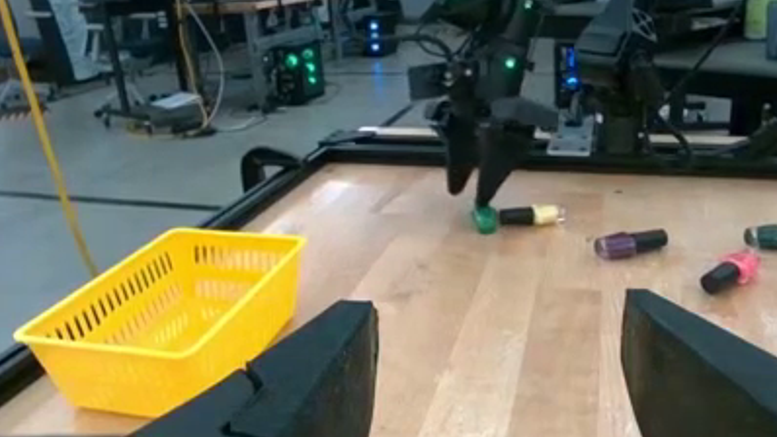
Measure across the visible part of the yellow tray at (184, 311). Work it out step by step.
Real span ≈ 16.9 cm
Edge pixels: (63, 392), (296, 238)
Apparent span = √((296 − 63)² + (392 − 238)²) = 279 px
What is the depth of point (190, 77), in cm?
458.8
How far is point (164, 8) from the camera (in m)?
4.379
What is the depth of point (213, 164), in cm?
361.3
